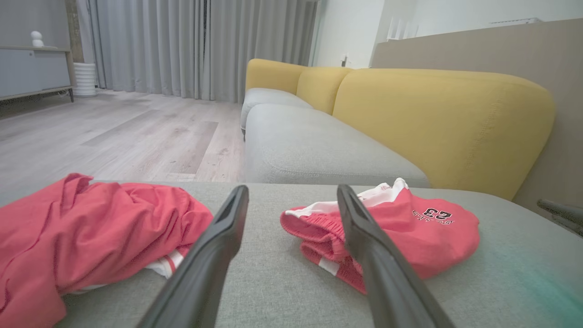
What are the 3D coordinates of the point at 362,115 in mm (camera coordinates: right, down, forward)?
(393, -326, 1226)

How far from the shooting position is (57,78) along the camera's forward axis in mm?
1857

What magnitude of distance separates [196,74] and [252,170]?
10.067 feet

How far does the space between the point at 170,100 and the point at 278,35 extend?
5.742 feet

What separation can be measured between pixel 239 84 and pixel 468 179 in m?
3.245

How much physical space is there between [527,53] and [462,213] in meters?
0.869

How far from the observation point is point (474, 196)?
542 mm

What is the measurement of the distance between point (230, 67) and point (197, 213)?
345.1 cm

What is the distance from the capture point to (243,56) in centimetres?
316.3

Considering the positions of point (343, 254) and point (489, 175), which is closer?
point (343, 254)

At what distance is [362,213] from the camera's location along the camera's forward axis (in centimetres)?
8.9

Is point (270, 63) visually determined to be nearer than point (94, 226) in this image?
No

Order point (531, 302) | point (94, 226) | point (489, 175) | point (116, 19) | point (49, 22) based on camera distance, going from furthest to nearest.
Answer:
1. point (116, 19)
2. point (49, 22)
3. point (489, 175)
4. point (531, 302)
5. point (94, 226)

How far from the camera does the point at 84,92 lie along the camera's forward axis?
7.592ft

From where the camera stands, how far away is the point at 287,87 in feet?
8.588

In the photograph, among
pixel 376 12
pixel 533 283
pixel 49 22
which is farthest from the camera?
pixel 49 22

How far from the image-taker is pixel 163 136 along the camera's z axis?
161.0cm

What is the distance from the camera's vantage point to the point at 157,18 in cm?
276.7

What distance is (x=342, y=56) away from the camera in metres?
2.209

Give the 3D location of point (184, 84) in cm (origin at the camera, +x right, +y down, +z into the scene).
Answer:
(-152.1, -128.4, 313.7)

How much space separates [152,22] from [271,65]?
174.7cm

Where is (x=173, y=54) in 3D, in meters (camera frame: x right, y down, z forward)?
(-1.601, -1.623, 2.959)

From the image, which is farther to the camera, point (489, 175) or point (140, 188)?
point (489, 175)
